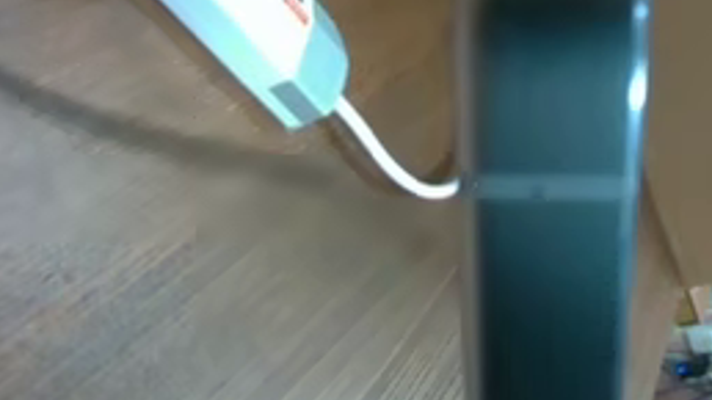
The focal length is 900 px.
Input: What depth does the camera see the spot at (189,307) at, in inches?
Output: 15.2
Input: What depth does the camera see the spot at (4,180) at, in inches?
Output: 13.2
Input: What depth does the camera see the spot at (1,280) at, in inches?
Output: 12.8
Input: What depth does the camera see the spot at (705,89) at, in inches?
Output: 33.3
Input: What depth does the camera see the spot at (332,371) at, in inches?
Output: 17.5
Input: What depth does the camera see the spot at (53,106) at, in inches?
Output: 14.1
